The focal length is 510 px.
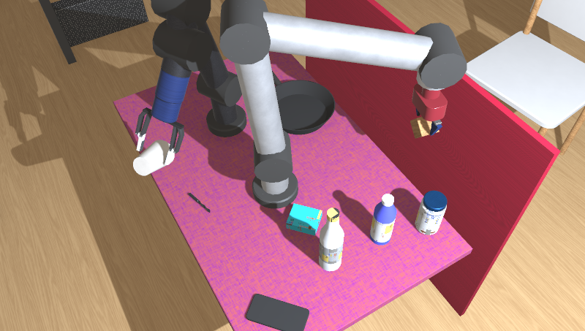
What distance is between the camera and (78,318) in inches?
75.15

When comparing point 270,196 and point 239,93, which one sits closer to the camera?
point 270,196

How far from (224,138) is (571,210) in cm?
153.4

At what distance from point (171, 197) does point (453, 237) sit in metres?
0.81

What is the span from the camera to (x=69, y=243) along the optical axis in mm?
2117

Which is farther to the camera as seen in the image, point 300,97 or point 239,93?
point 300,97

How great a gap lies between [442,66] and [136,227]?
1520 millimetres

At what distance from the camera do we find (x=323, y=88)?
5.674 ft

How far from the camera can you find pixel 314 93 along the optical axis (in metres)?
1.75

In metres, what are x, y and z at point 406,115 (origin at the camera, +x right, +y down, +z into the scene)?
(0.368, -0.163, 1.637)

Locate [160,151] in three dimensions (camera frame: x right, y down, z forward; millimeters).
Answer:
(-366, -38, 1412)

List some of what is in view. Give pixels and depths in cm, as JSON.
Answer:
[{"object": "phone", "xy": [278, 314], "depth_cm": 125.9}, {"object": "bottle", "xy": [383, 221], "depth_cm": 129.3}, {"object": "pan", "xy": [303, 105], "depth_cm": 173.3}]

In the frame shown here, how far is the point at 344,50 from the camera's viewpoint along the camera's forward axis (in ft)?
3.55

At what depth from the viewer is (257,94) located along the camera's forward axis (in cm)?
115.8

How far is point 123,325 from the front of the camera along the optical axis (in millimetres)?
1888

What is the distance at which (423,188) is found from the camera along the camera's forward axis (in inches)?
68.27

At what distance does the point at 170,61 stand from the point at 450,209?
98.3 centimetres

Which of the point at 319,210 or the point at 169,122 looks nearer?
the point at 169,122
